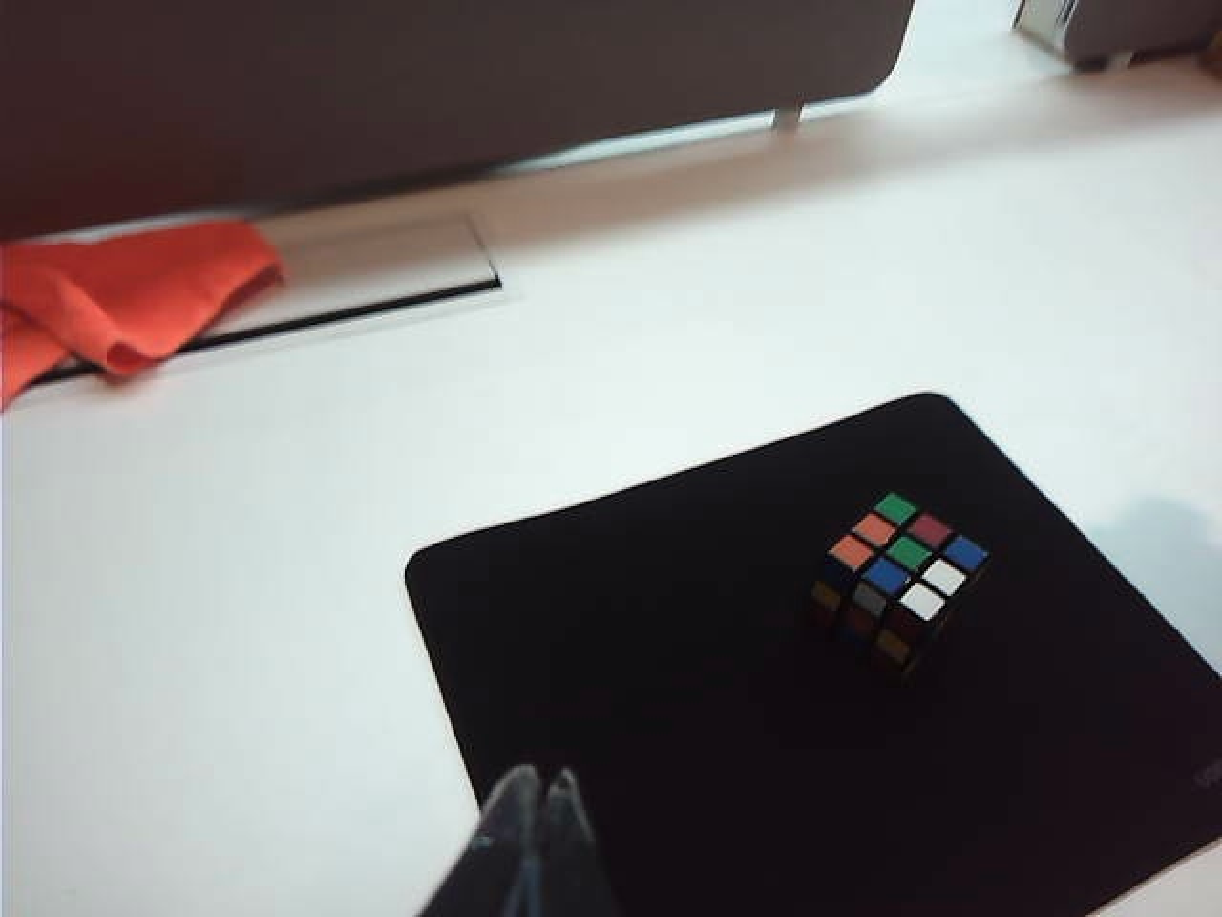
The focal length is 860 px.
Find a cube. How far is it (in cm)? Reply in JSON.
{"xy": [892, 581], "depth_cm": 40.0}
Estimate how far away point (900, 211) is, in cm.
71.6
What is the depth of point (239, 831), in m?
0.37
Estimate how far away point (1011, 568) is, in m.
0.48
